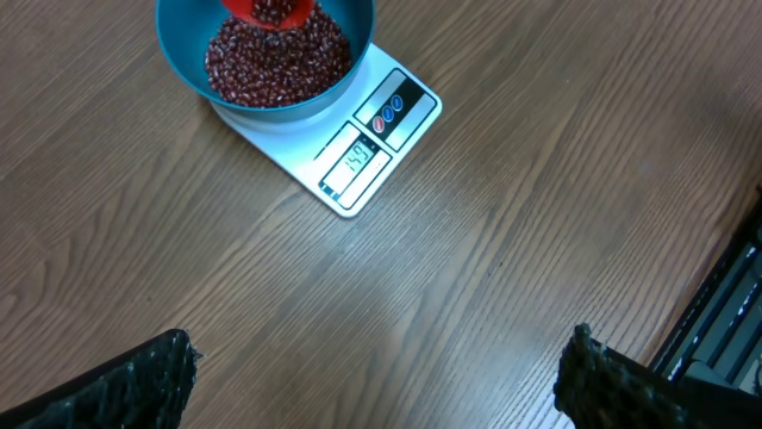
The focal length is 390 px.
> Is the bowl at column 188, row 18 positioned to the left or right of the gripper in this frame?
Left.
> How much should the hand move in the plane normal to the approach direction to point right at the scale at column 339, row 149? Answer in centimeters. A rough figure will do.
Left 4 cm and down 3 cm.
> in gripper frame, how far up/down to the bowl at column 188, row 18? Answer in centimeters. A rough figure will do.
Up 8 cm.
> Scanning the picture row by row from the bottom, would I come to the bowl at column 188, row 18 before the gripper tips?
No.
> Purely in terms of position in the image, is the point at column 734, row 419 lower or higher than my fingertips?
Lower.
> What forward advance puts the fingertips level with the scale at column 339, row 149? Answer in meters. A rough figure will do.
~0.28 m.
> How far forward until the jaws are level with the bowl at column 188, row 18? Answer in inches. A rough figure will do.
~11 in.
